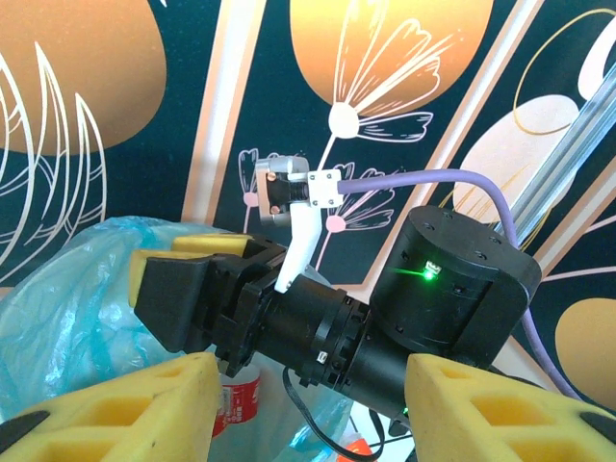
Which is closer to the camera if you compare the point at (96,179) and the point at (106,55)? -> the point at (106,55)
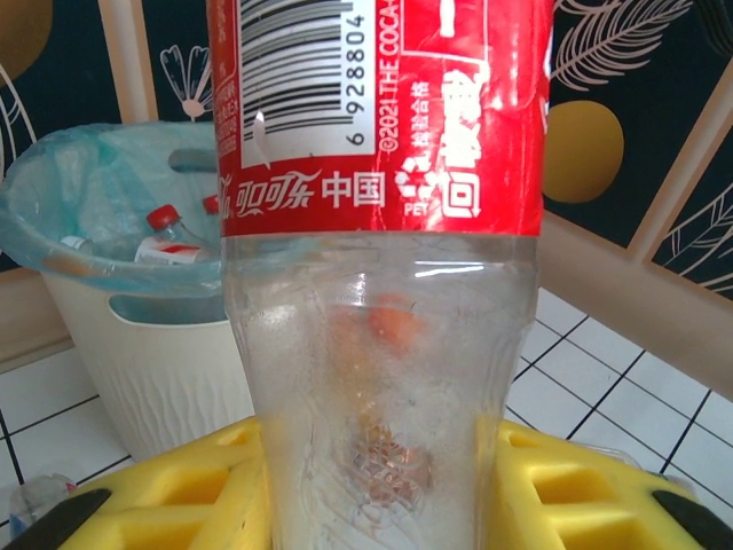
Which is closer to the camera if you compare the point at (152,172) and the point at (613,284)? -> the point at (152,172)
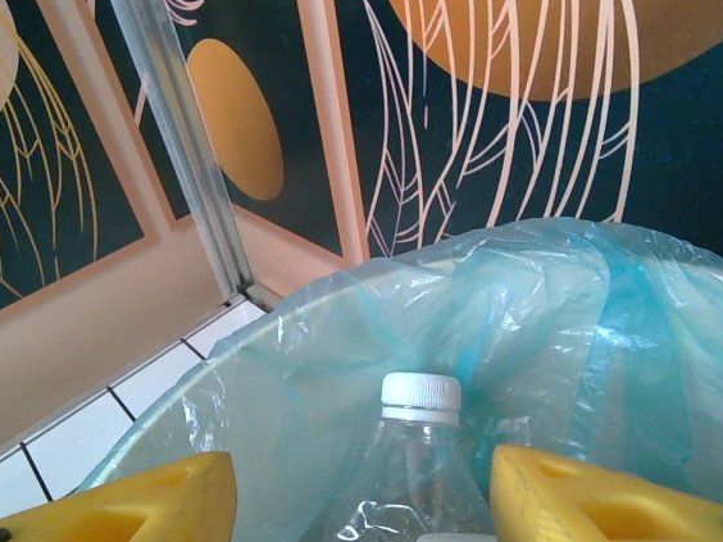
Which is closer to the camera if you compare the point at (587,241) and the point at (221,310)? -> the point at (587,241)
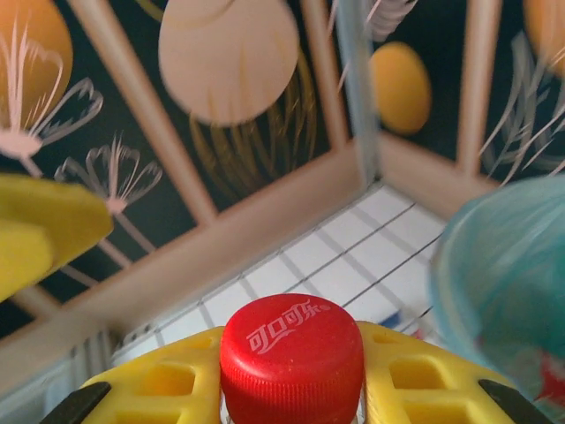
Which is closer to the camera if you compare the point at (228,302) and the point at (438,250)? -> the point at (438,250)
